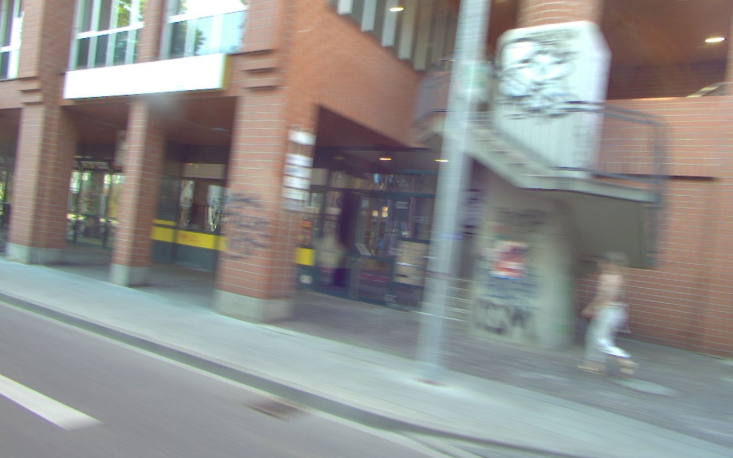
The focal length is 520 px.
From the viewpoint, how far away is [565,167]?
7.17 metres

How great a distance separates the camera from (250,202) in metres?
8.65

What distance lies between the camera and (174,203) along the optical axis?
16465 mm

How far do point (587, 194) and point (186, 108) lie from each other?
7885mm

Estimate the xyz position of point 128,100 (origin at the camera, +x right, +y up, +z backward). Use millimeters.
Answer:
(-4878, 2530, -11196)

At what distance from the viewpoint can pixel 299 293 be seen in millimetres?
12882

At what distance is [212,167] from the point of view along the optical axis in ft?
51.2

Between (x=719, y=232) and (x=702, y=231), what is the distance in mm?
331

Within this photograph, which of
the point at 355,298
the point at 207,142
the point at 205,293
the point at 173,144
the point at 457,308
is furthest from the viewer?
the point at 173,144

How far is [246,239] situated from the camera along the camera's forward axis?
8660 mm

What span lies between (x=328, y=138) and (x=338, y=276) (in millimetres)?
3812

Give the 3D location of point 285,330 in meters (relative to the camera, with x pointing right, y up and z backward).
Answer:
(-1.26, -1.53, -8.22)

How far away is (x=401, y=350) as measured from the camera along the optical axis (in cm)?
754

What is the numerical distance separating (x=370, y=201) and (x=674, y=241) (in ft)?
22.2

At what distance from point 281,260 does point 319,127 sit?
3566mm

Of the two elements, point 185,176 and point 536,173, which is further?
point 185,176

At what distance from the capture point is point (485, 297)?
29.6ft

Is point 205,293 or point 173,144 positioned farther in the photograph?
point 173,144

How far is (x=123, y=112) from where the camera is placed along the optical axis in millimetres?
12239

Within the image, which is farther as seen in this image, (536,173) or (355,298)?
(355,298)

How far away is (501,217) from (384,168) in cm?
656

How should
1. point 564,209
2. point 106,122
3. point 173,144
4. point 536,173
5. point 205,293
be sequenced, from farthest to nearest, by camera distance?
1. point 173,144
2. point 106,122
3. point 205,293
4. point 564,209
5. point 536,173

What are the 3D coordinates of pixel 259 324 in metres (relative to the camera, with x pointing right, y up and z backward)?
(-1.69, -1.46, -8.34)
